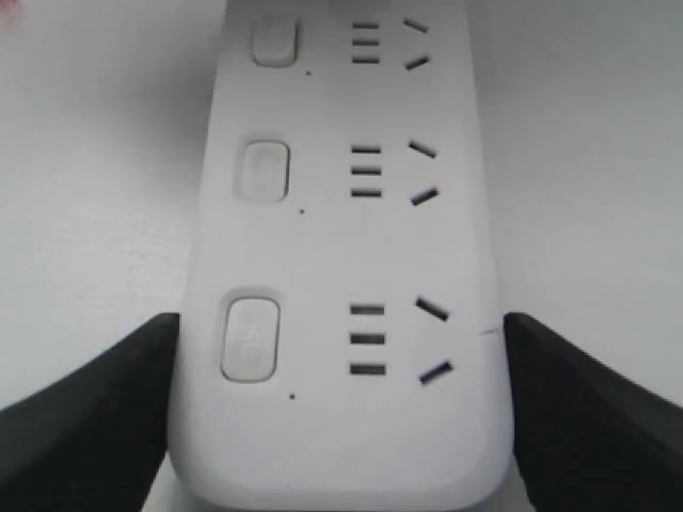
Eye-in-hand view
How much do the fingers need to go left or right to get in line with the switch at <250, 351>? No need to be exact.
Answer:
2 centimeters left
